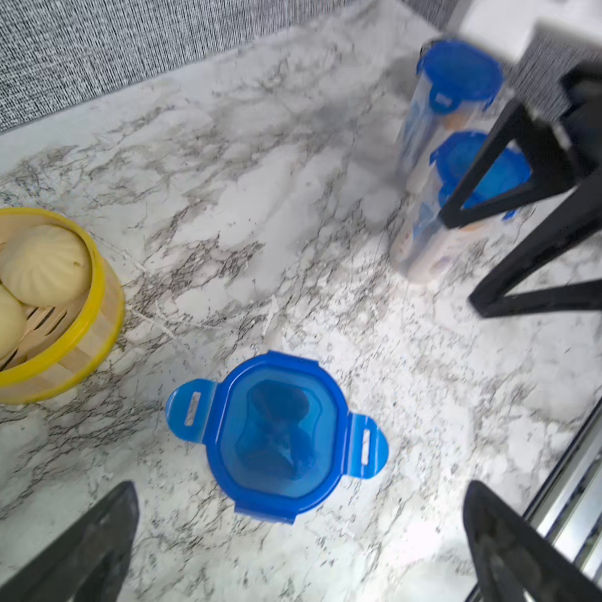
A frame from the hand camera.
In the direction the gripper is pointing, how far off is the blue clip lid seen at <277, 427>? About 7.9cm.
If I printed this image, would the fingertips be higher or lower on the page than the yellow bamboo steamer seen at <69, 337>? The fingertips are lower in the image.
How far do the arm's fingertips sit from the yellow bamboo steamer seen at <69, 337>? It measures 26.0cm.
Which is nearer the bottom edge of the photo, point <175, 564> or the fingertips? Point <175, 564> is nearer the bottom of the photo than the fingertips.
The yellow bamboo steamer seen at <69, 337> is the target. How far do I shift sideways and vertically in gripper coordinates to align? Go 18.4cm to the left and 5.8cm down.
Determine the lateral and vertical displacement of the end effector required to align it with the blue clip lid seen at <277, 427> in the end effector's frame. The gripper should go 0.9cm to the left and 5.5cm down.
